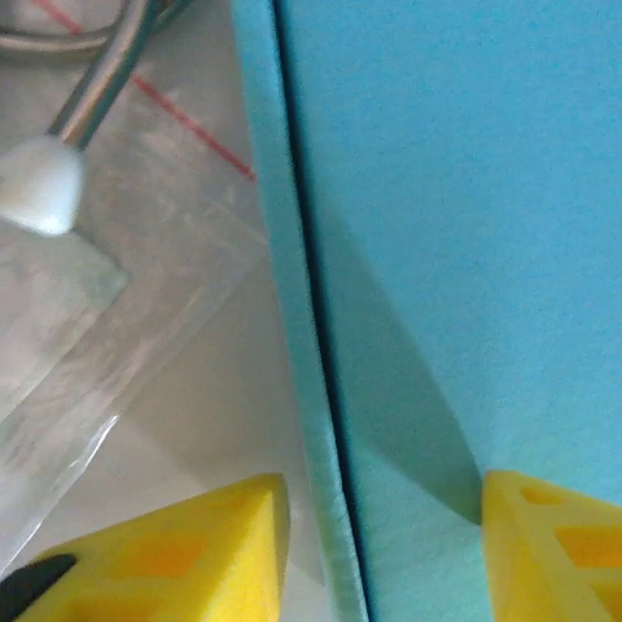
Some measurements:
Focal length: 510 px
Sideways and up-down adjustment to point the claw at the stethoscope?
left: 4.8 cm / up: 5.7 cm
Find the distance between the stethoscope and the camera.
6.9 cm
